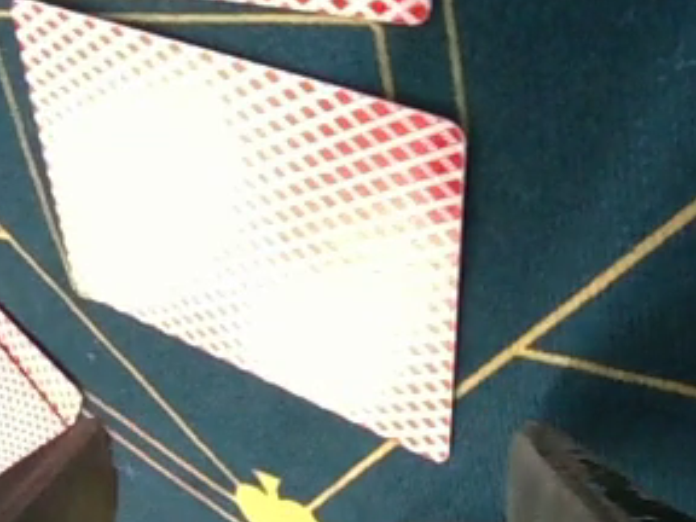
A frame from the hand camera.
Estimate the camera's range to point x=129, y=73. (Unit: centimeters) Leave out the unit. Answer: 17
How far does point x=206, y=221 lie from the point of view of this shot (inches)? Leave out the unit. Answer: 7
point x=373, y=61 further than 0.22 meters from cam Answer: no
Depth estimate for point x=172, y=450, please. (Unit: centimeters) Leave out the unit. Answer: 22
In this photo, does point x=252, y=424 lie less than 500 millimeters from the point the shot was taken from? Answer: yes
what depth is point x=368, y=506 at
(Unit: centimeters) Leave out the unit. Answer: 19
